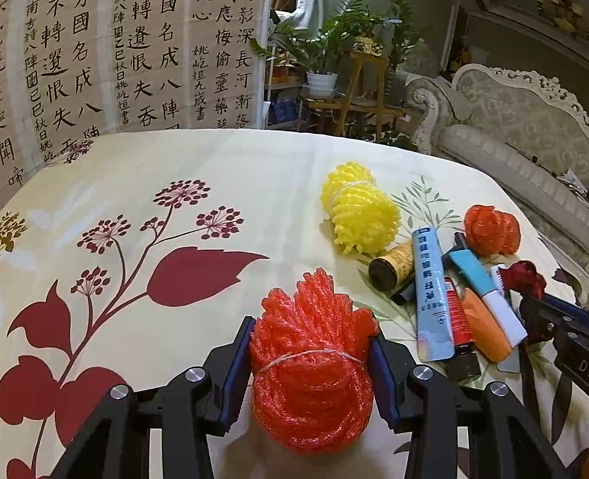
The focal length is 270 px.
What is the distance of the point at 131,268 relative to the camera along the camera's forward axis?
17.2 cm

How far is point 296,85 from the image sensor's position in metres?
1.329

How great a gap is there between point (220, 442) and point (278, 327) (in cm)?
6.9

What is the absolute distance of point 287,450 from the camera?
0.319 feet

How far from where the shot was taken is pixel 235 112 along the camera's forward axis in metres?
1.022

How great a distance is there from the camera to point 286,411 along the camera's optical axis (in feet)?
0.271

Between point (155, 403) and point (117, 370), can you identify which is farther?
point (117, 370)

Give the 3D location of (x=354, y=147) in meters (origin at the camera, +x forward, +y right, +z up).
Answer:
(0.369, 0.087, 0.136)

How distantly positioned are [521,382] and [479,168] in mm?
1581

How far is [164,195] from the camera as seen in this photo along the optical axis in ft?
0.802

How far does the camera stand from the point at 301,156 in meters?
0.325

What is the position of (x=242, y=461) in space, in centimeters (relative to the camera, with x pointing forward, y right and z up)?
(9.1, -2.6, -10.2)

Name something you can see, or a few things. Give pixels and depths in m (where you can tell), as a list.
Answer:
- calligraphy screen [87,50]
- table [174,173]: 0.280 m
- yellow foam net [359,214]
- sofa [523,138]: 1.348 m
- blue tube [431,295]: 0.147 m

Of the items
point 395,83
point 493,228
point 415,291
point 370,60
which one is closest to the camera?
point 415,291

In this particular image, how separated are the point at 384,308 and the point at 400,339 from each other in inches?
0.97

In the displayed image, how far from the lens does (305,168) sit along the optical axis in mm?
302

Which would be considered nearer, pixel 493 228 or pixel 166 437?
pixel 166 437

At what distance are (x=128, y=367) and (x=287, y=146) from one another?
314 mm
